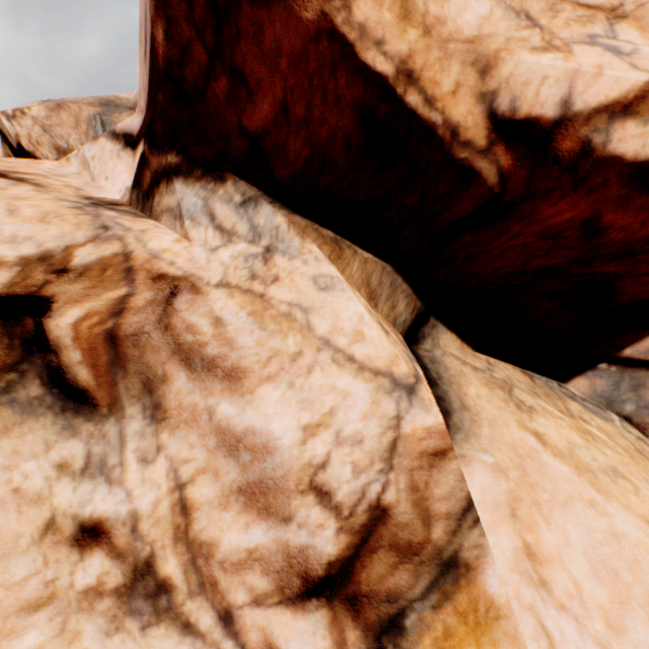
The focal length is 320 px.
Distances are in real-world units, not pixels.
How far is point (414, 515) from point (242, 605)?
191 cm

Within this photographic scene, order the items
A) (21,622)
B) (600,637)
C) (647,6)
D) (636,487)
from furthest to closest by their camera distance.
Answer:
(647,6)
(636,487)
(21,622)
(600,637)

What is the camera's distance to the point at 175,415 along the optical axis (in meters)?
3.31

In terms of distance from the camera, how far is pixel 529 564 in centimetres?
323

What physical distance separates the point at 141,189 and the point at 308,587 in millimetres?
5592

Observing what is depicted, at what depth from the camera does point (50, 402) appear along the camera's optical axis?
3.23m

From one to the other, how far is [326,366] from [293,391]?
0.41 metres

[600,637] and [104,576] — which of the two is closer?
[600,637]

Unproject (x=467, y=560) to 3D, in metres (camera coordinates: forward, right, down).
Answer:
(2.90, 1.28, 2.11)

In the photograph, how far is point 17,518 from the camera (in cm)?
339

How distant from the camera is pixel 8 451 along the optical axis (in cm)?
334

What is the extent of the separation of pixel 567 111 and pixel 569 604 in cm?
500

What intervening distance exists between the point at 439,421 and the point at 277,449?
5.28 feet

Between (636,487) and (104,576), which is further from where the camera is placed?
(636,487)

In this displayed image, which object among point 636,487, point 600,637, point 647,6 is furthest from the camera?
point 647,6

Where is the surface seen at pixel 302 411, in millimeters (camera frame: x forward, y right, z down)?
(3219, -216, 860)

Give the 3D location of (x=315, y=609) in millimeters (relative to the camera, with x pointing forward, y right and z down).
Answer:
(3127, -83, 2751)

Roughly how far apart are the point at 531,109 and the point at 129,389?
5.31 meters

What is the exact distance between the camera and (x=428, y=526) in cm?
302

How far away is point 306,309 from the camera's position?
3654 mm

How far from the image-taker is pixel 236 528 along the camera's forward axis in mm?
3209

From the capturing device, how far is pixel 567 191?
3863 mm

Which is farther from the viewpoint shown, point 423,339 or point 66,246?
point 423,339
